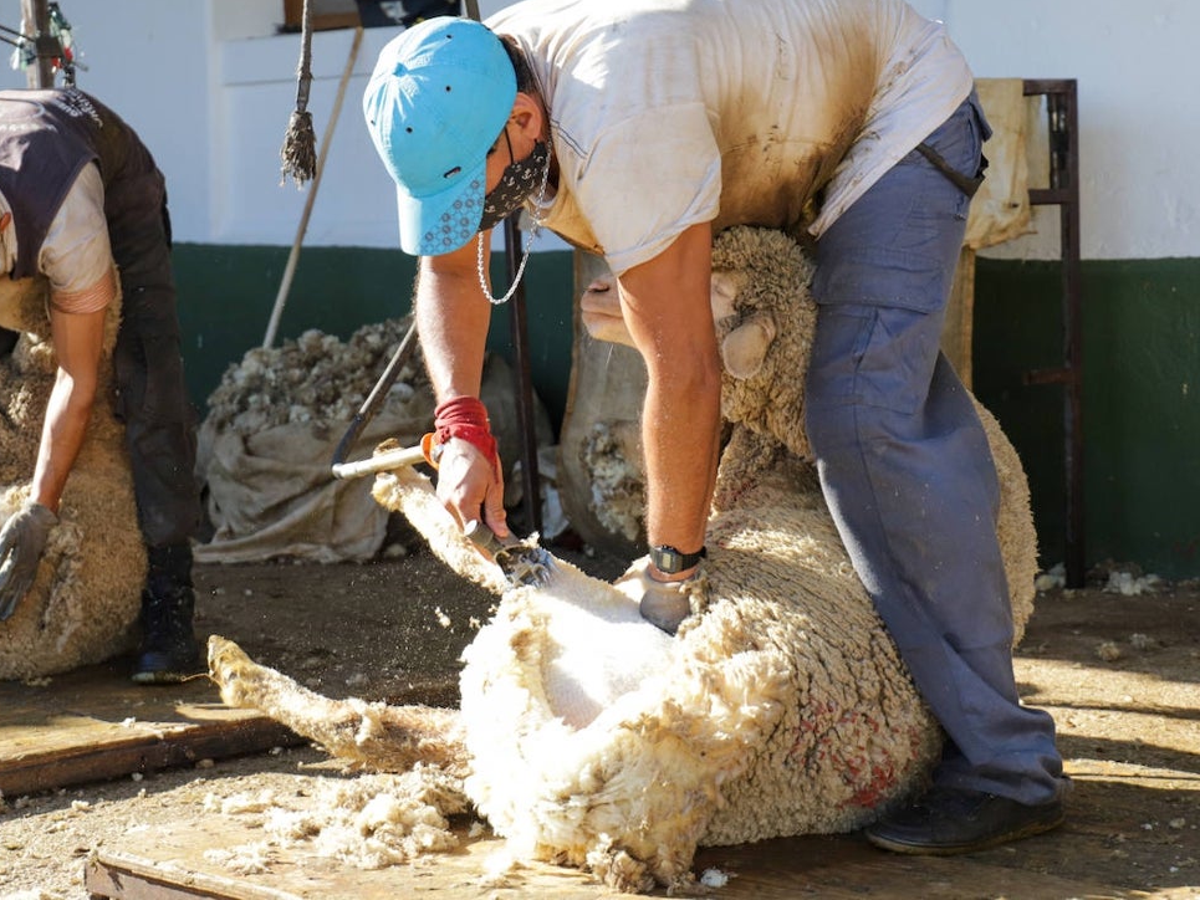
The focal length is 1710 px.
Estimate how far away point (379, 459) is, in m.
3.055
